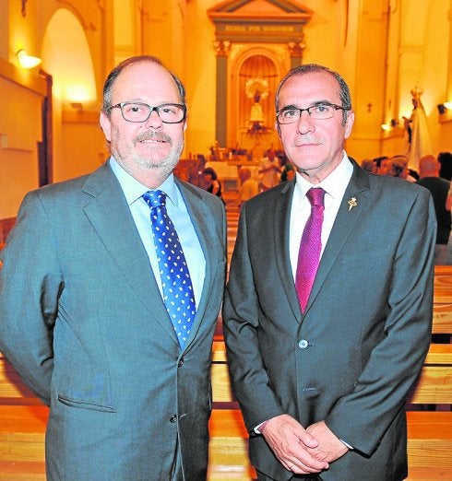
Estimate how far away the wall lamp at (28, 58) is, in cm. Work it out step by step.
Opposite edges: (16, 53), (39, 65)
Physical size ≈ 30.8 cm
Apparent size = √((39 − 16)² + (65 − 53)²) = 26 px
Focal length ≈ 570 px
Distance from the camera = focal length × physical size ÷ apparent size = 570 × 30.8 ÷ 26 = 675.2 cm
